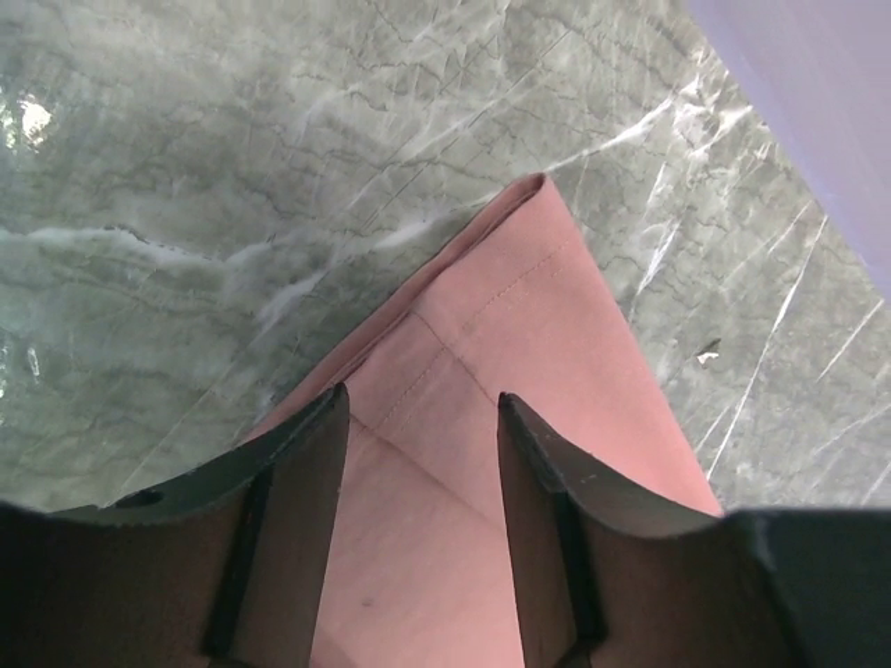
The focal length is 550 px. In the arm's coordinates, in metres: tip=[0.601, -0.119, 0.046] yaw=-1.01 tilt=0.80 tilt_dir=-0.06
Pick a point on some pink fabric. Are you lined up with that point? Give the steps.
Pink fabric: pixel (511, 312)
Where the gripper would land if it went straight down: (388, 379)
Offset right in the picture ~ 0.044 m
Offset up in the picture ~ 0.017 m
Picture right, in the arm's axes = (cos(yaw), sin(yaw)) = (cos(-1.01), sin(-1.01)) = (0.532, -0.847)
Picture up, in the arm's axes = (-sin(yaw), cos(yaw)) = (0.847, 0.532)
Move = offset right * picture right + offset up * picture up = 0.044 * (0.532, -0.847) + 0.017 * (0.847, 0.532) = (0.038, -0.028) m
Goal = tip + move = (0.601, -0.119) + (0.038, -0.028) = (0.639, -0.147) m
Length of the move = sqrt(0.038**2 + (-0.028)**2) = 0.047 m
Lined up (within 0.02 m)? 0.047 >= 0.02, so no
